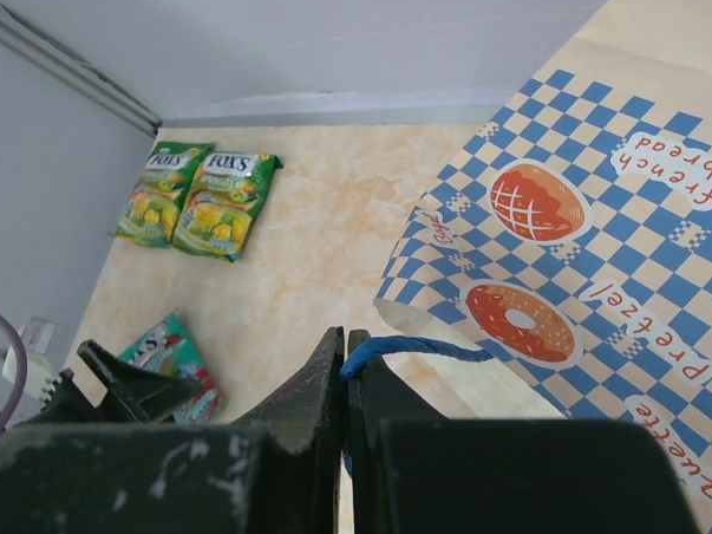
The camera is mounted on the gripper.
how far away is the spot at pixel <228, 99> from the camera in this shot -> 0.681 meters, roughly.
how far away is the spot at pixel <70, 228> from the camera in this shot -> 0.734 meters, roughly.
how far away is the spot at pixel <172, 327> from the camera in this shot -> 0.573 meters, roughly.
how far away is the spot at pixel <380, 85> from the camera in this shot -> 0.531 meters, roughly.
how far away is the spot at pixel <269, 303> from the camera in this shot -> 0.531 meters, roughly.
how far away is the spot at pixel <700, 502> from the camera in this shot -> 0.154 meters, roughly.
